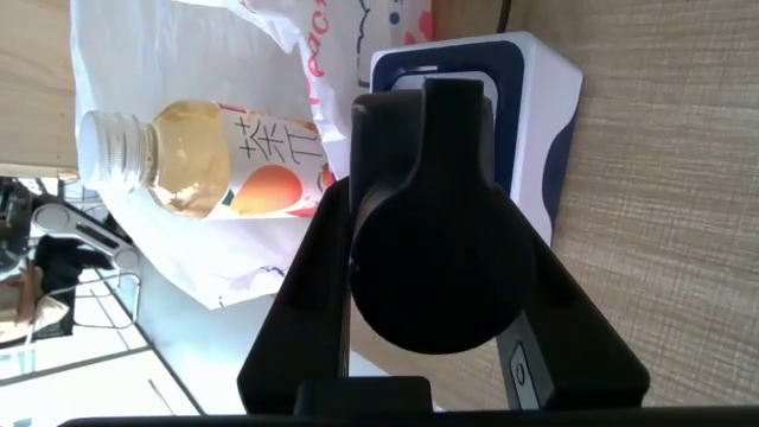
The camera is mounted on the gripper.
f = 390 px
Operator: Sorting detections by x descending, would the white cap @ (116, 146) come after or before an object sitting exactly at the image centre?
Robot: After.
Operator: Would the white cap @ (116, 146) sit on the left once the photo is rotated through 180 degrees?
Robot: No.
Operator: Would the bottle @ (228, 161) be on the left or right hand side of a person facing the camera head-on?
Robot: Right.
